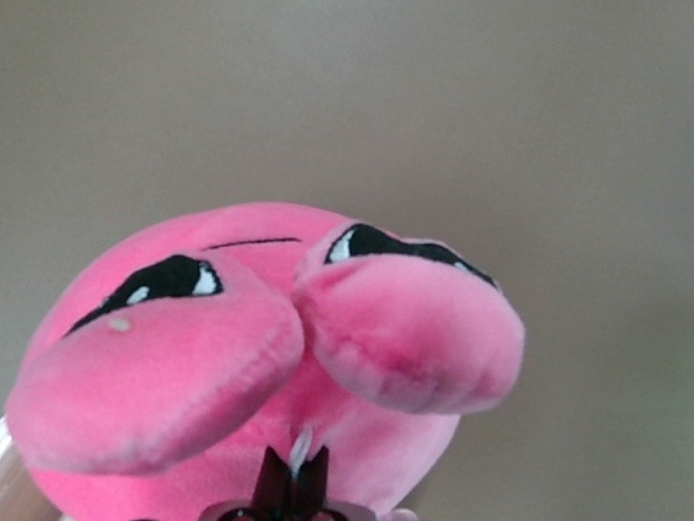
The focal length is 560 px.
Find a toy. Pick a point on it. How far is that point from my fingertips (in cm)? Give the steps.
Where the fingertips would meet: at (300, 481), depth ≈ 16.4 cm
Toy: at (293, 329), depth ≈ 14.9 cm
Ahead = object depth - fingertip depth = 14.9 - 16.4 = -1.5 cm
Right of the fingertips ≈ -0.1 cm
Down from the fingertips ≈ -4.6 cm
Distance = √(ahead² + right² + down²) = √((-1.5)² + (-0.1)² + (-4.6)²) = 4.8 cm
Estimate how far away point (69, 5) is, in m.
0.45
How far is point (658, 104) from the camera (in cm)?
56.8
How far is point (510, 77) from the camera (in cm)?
53.4
